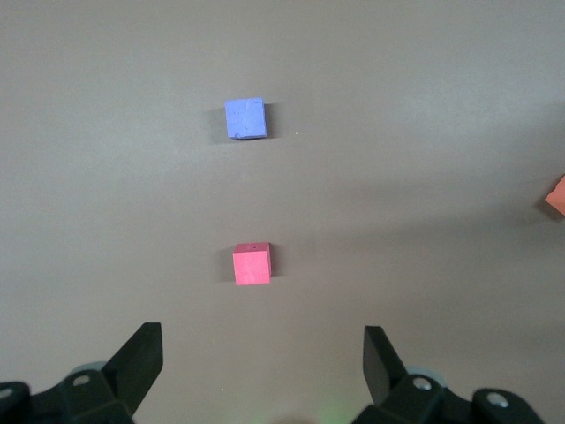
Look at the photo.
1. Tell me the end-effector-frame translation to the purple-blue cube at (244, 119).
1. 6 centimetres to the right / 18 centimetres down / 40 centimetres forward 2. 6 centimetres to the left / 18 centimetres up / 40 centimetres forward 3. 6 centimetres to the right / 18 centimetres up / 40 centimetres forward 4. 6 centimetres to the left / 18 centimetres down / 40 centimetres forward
2.
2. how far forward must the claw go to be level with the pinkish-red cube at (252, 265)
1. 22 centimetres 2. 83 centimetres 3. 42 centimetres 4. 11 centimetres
3.
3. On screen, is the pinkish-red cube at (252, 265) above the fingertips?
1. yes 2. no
1.
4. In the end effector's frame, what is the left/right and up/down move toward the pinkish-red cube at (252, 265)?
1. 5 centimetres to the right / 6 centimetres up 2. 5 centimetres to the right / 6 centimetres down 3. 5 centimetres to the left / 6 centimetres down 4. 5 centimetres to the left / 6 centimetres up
3.
